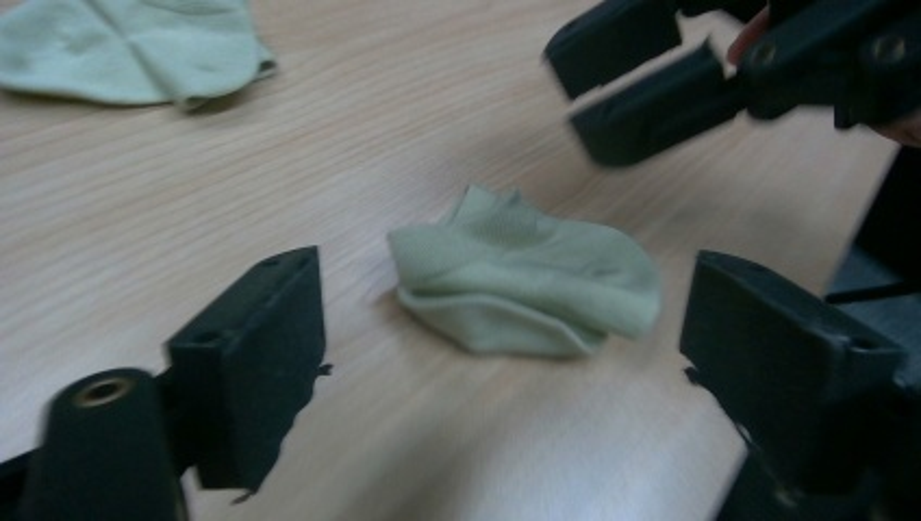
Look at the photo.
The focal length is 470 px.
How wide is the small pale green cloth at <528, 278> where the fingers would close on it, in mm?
That'd be about 57 mm.
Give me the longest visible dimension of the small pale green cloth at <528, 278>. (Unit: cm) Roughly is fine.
My estimate is 10 cm.
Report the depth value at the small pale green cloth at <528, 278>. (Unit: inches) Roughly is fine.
Approximately 6 in.
